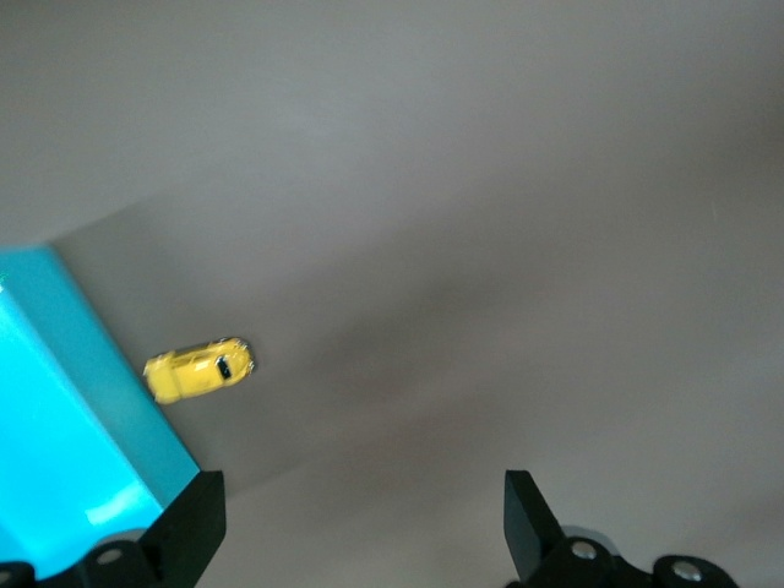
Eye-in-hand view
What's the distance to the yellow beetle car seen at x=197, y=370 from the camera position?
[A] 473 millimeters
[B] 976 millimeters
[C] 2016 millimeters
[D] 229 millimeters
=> A
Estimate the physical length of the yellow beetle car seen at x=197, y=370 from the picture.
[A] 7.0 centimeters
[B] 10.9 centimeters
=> B
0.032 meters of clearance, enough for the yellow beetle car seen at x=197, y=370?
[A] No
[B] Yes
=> A
